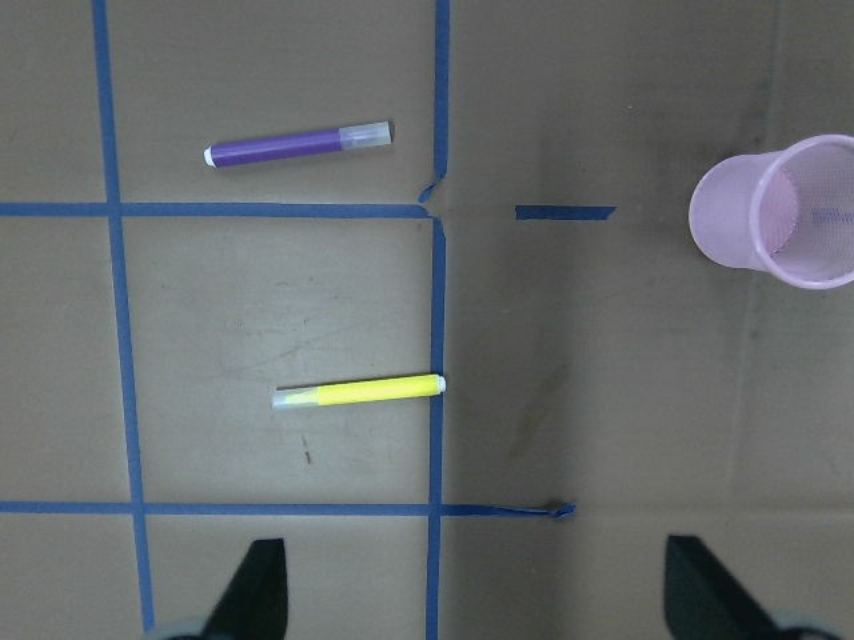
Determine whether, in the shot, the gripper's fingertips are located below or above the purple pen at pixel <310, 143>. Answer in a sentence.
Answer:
The gripper's fingertips appear below the purple pen at pixel <310, 143> in the shot.
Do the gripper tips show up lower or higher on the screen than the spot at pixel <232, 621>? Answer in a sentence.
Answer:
In the image, the gripper tips appear higher than the spot at pixel <232, 621>.
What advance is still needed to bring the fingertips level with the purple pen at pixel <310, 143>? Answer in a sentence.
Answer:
Ignoring sideways offset, the purple pen at pixel <310, 143> is ahead of the fingertips along the gripper's axis by 0.296m.
